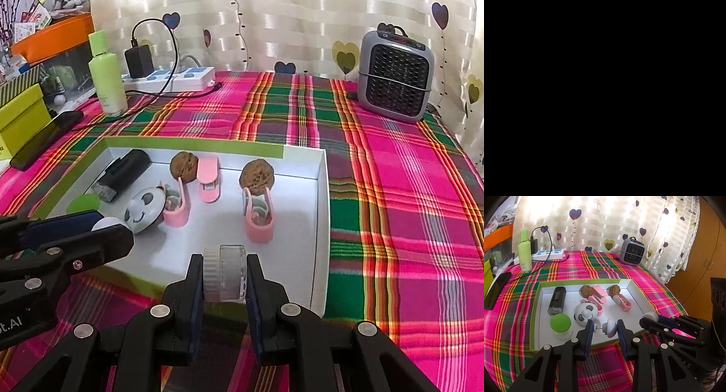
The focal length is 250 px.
So how far away from us is the point at <32, 227> in this picture? approximately 10.8 centimeters
Looking at this photo, what's the depth of the short cylinder at pixel <225, 273>? approximately 10.1 centimeters
Along the viewing direction, how far away is the point at <205, 347>? approximately 13.3 centimeters
The point at <412, 157> and the point at <420, 219>: which of them is farther from the lens? the point at <412, 157>
Range to the point at <385, 318>? approximately 13.6 centimeters
